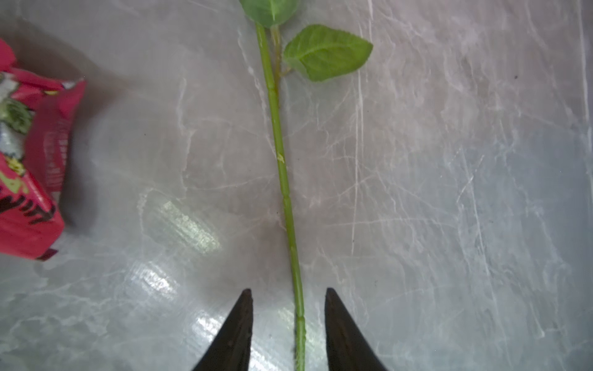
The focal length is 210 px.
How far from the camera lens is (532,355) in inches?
6.14

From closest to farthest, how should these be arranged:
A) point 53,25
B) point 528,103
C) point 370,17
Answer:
point 53,25 < point 370,17 < point 528,103

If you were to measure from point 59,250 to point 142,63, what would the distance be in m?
0.102

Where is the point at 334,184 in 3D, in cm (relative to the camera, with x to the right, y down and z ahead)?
(2.9, 0.2, 13.3)

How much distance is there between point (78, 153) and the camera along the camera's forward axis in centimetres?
10.9

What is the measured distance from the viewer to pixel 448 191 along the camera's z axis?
148 mm

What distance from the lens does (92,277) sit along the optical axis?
10.9cm

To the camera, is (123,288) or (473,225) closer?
(123,288)

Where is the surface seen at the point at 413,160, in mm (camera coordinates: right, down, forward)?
(87, -14, 144)

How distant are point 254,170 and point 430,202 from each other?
0.405ft

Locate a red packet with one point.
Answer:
(28,192)

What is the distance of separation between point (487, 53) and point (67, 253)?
299 millimetres

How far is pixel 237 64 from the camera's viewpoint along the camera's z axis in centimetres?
12.5

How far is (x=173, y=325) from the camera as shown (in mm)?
115

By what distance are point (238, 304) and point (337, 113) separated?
0.119 metres

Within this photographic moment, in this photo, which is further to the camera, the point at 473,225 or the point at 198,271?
the point at 473,225

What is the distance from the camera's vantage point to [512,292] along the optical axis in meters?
0.155

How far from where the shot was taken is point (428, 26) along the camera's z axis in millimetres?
150
